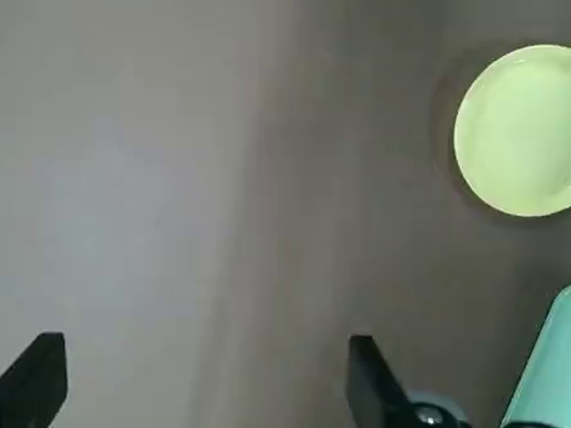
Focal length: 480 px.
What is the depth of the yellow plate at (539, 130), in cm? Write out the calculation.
Actual size ~ 18.7 cm
Opposite edges: (538, 45), (538, 216)
Apparent size = 216 - 45 = 171 px
Distance from the camera = focal length * actual size / apparent size = 480 * 18.7 / 171 = 52.5 cm
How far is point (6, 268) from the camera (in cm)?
54.8
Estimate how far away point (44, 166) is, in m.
0.532
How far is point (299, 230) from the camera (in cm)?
54.9
